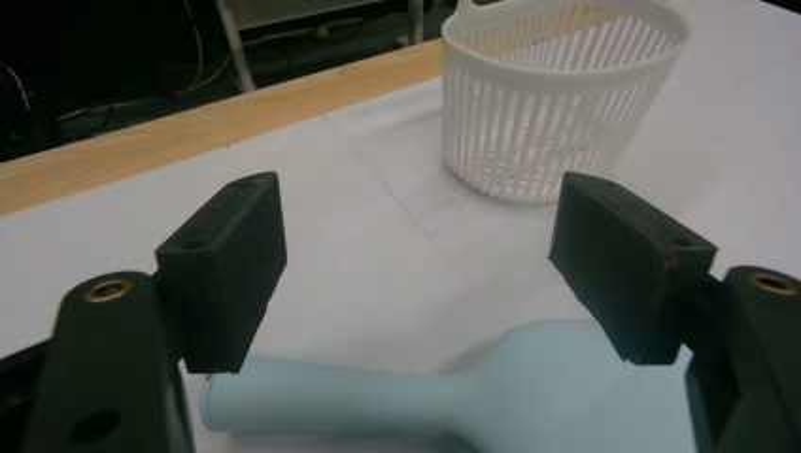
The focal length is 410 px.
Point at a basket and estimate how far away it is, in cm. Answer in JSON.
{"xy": [526, 99], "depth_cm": 20.2}
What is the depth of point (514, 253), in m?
0.238
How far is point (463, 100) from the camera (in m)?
0.228
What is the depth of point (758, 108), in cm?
33.9
